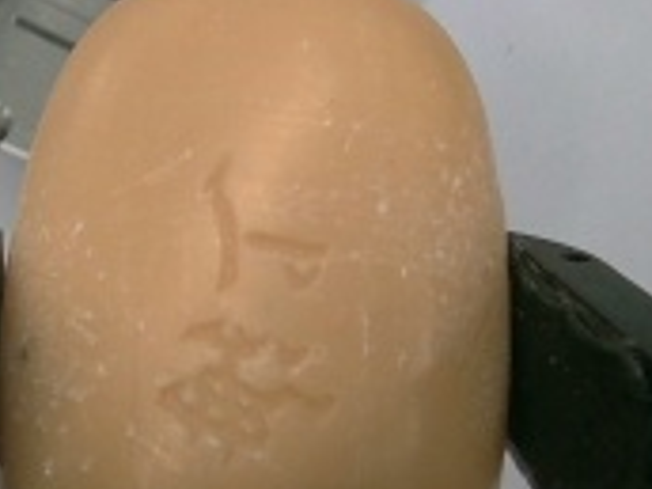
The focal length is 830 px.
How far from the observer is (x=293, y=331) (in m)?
0.08

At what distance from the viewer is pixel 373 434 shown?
0.263 ft

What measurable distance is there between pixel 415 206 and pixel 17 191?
0.16 m

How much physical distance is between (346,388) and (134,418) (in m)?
0.02

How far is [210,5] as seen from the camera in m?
0.10

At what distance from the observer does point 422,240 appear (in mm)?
88

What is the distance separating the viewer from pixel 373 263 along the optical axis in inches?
3.32

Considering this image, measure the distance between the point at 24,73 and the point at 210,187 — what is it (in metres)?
0.12

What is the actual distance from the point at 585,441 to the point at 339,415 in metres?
0.03

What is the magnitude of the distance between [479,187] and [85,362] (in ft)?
0.16

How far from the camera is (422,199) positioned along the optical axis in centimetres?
9.0

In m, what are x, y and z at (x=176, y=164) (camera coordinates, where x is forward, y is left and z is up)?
(0.085, 0.016, 0.008)

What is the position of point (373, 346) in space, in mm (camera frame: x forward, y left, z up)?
(82, -4, -10)

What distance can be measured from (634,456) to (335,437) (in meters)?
0.03

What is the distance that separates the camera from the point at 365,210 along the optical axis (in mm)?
86

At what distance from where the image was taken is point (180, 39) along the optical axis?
9.3cm

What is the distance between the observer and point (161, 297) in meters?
0.08

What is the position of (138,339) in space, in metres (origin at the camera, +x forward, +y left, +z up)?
(0.079, 0.018, -0.009)
